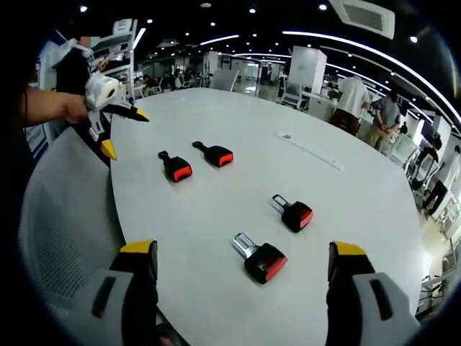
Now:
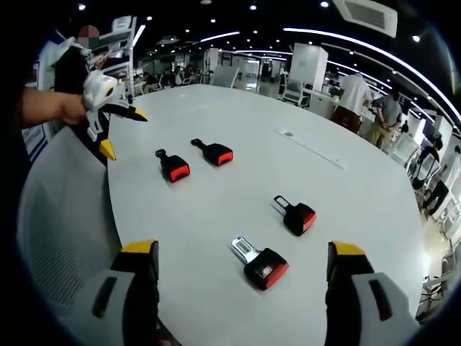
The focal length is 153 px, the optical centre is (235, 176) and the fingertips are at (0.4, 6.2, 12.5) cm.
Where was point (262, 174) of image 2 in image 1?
[261, 175]
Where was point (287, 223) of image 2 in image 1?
[284, 221]
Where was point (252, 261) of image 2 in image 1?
[251, 255]
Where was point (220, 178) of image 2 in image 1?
[221, 179]
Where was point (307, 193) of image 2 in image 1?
[305, 192]
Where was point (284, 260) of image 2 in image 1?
[282, 254]
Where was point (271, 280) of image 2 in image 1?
[270, 274]
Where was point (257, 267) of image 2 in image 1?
[257, 261]
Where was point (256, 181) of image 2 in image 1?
[255, 181]
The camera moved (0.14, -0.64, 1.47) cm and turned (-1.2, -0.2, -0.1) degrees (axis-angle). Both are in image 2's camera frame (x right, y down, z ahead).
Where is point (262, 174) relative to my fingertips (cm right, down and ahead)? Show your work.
In image 1: (261, 175)
Lens distortion: small
With the camera's turn undone = (261, 175) rotated by (1.2, 0.2, 0.1) degrees = (262, 172)
Parallax in y = 172 - 174 = -2 px, too small to triangulate
Depth ≈ 35.3 cm
Right of the camera = (x - centre x) * depth / focal length = (262 - 235) * 35.3 / 153 = 6.2 cm
Down from the camera = (y - centre y) * depth / focal length = (174 - 176) * 35.3 / 153 = -0.5 cm
Offset = (right, down, depth) - fingertips = (6.2, -0.5, 35.3) - (0.4, 6.2, 12.5) = (5.8, -6.7, 22.8) cm
Between the fingers? no
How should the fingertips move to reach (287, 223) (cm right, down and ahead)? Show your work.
In image 1: (284, 221)
Lens distortion: small
With the camera's turn undone = (284, 221) rotated by (1.2, 0.2, 0.1) degrees = (284, 218)
Parallax in y = 218 - 223 = -5 px, too small to triangulate
Depth ≈ 24.5 cm
Right of the camera ≈ 8.8 cm
Down from the camera ≈ 8.2 cm
Offset = (right, down, depth) - fingertips = (8.8, 8.2, 24.5) - (0.4, 6.2, 12.5) = (8.4, 2.0, 12.0) cm
Between the fingers? no
